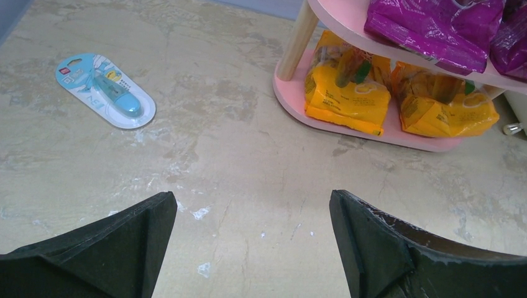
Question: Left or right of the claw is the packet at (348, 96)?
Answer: right

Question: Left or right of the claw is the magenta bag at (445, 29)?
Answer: right

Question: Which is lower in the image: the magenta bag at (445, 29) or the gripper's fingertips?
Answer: the gripper's fingertips

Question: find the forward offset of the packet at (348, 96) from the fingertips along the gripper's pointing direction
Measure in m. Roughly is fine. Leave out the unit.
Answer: 0.27

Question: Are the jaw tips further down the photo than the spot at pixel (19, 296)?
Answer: no

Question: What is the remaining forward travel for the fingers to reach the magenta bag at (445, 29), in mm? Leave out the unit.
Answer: 196

